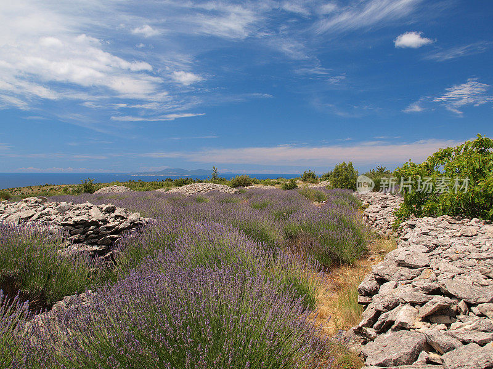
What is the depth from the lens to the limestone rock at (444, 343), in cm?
176.2
